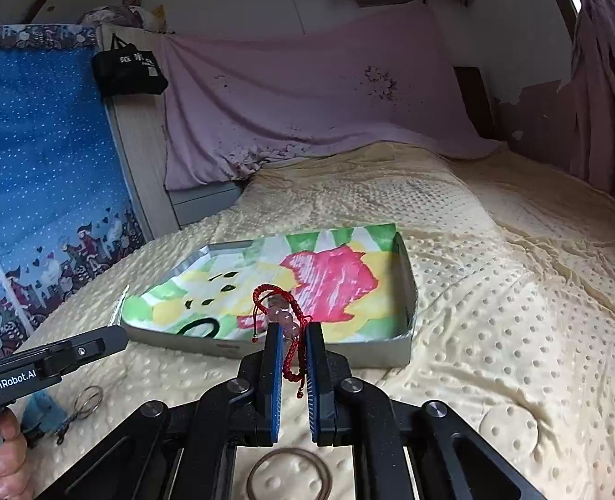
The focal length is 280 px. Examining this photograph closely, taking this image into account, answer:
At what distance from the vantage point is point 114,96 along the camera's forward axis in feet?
3.32

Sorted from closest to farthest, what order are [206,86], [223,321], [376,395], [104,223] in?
1. [376,395]
2. [223,321]
3. [104,223]
4. [206,86]

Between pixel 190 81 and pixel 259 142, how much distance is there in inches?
26.97

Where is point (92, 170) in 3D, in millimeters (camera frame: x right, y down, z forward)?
(-875, -341, 865)

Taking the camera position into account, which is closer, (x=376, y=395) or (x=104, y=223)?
(x=376, y=395)

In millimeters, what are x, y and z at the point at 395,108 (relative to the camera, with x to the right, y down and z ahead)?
(492, -774, 1339)

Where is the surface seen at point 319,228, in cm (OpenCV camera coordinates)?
(2.5, -4.4, 57.3)

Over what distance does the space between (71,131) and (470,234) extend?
1326mm

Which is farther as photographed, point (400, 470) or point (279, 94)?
point (279, 94)

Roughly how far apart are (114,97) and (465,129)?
1.86 meters

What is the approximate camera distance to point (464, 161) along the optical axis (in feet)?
3.53

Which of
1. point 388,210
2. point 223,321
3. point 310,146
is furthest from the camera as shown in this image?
point 310,146

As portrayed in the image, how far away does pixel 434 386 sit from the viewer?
187 mm

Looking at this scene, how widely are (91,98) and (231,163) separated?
2.589 feet

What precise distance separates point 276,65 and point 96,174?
45.18 inches

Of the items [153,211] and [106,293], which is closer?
[106,293]

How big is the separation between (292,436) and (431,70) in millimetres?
1720

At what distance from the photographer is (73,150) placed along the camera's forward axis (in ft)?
2.51

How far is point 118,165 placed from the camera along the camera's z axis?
40.35 inches

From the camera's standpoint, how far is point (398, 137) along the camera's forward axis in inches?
43.29

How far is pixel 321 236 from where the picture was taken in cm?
44.8

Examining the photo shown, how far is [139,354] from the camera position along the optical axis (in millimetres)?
273

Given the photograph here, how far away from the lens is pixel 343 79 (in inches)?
53.32
